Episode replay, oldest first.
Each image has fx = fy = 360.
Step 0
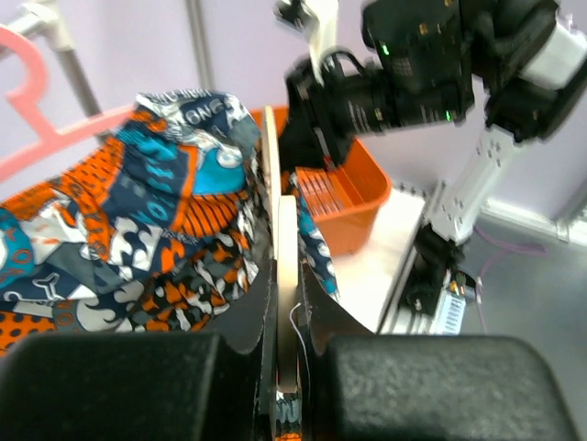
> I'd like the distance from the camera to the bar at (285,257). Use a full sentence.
In camera coordinates, the bar at (285,257) has a depth of 0.118m.
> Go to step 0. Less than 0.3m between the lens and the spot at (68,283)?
no
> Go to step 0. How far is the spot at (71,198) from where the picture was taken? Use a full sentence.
From where the picture was taken, the spot at (71,198) is about 0.429m away.
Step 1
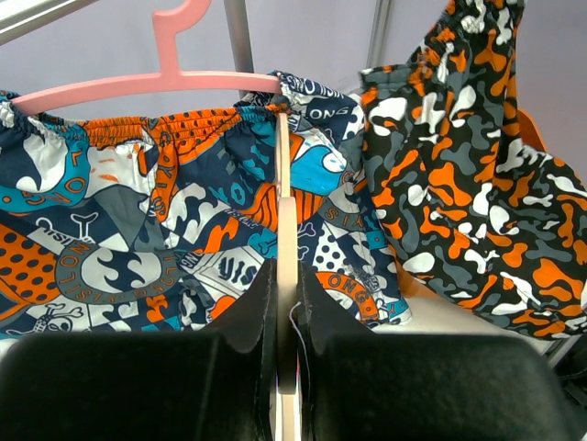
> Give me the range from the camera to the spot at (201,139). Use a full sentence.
The camera is separated from the spot at (201,139) by 0.365m.
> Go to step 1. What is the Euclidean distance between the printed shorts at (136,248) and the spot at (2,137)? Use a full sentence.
The real-world distance between the printed shorts at (136,248) and the spot at (2,137) is approximately 0.174m.
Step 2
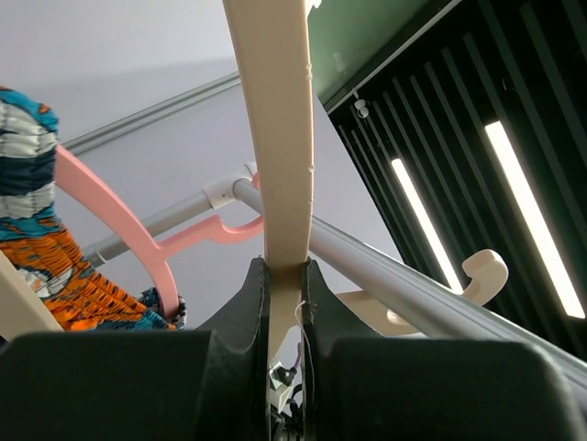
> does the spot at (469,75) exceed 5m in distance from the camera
no
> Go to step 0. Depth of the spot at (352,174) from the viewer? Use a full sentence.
Looking through the camera, the spot at (352,174) is about 0.836m away.
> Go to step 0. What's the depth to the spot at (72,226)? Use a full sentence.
The distance between the lens and the spot at (72,226) is 0.442m.
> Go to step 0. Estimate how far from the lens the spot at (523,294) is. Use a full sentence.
From the lens, the spot at (523,294) is about 0.714m away.
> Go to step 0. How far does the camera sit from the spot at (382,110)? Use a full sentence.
The spot at (382,110) has a depth from the camera of 0.302m.
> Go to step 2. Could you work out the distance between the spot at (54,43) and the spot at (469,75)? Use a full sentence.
The vector from the spot at (54,43) to the spot at (469,75) has a length of 2.156m.
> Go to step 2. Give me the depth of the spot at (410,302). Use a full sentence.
From the lens, the spot at (410,302) is about 0.147m away.
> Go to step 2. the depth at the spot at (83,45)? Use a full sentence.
By my estimate, the spot at (83,45) is 0.559m from the camera.
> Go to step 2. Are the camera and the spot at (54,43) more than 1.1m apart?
no
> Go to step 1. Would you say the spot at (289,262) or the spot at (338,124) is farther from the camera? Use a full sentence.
Between the spot at (289,262) and the spot at (338,124), the more distant from the lens is the spot at (338,124).
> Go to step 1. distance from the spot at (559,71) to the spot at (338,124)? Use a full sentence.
The direct distance between the spot at (559,71) and the spot at (338,124) works out to 0.520m.
